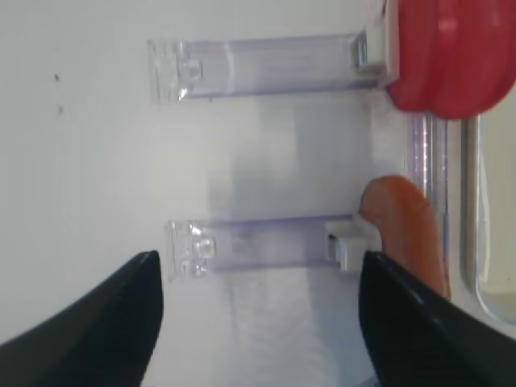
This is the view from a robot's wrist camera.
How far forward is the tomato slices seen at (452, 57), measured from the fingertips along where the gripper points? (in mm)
about 87 millimeters
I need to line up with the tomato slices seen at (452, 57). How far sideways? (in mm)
89 millimeters right
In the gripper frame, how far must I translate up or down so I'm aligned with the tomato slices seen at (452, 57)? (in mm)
54 millimeters up
